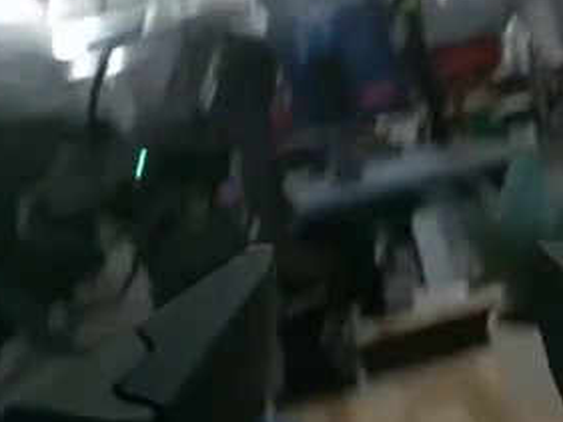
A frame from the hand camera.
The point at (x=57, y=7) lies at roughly 136.4 inches from the camera.
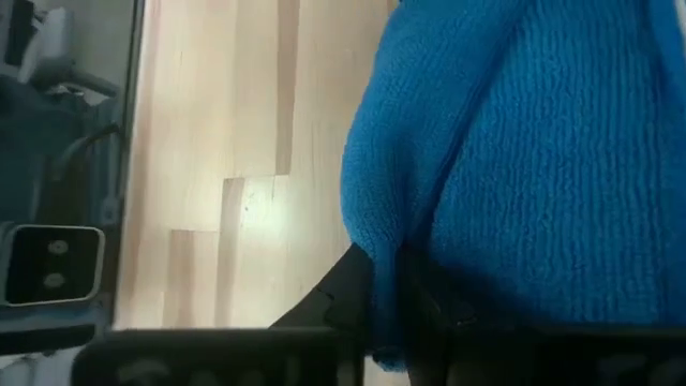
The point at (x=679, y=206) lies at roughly 3.0 inches from the camera.
